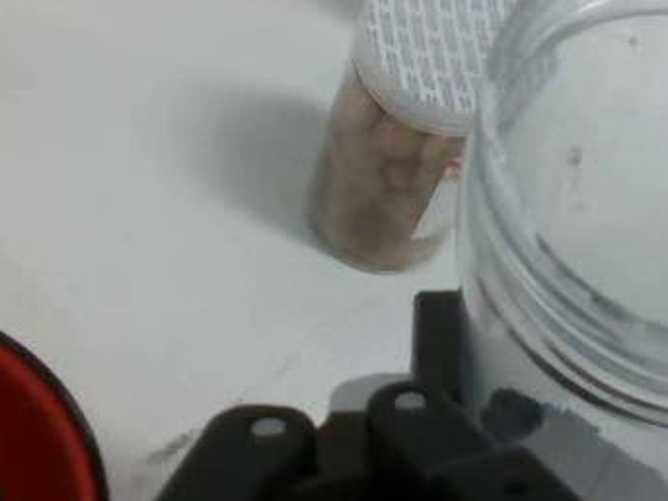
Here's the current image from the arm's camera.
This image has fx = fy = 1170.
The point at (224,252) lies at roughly 47.9 centimetres from the camera.
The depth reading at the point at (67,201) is 47.6 centimetres.
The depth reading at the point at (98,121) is 49.7 centimetres.
